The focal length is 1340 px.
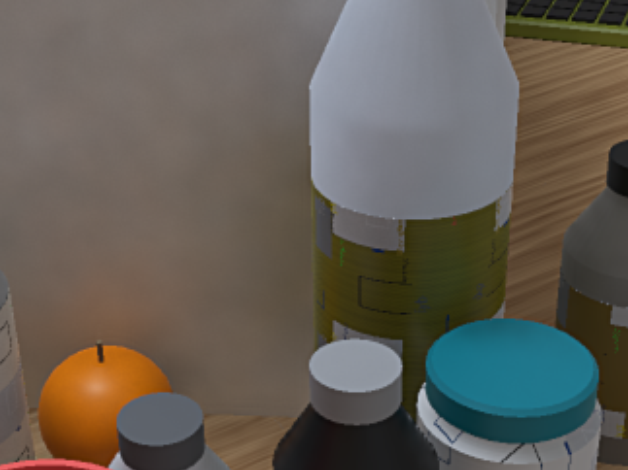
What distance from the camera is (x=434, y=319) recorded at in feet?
1.670

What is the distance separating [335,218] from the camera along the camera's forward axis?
50.2 cm

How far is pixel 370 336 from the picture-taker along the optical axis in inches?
20.33

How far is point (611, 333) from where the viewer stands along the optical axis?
0.569 m

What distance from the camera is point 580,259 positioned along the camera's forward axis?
567 millimetres

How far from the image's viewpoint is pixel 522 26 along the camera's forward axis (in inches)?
40.55

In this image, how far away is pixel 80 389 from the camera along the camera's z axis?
1.846 feet
